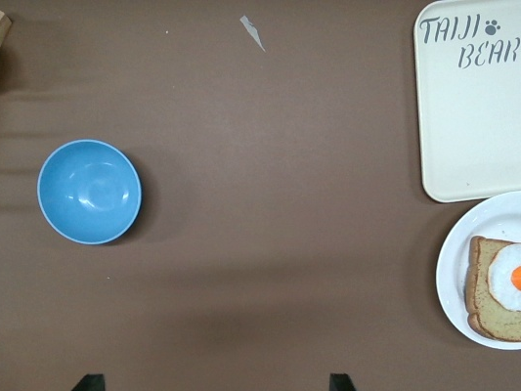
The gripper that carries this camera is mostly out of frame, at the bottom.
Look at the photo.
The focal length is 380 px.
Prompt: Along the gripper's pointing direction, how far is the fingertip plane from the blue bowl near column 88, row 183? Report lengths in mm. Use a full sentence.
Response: The along-axis distance from the fingertips to the blue bowl near column 88, row 183 works out to 366 mm.

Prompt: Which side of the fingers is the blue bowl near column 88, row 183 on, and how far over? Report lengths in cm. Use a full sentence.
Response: The left-right offset of the blue bowl near column 88, row 183 with respect to the end effector is 20.2 cm to the left.

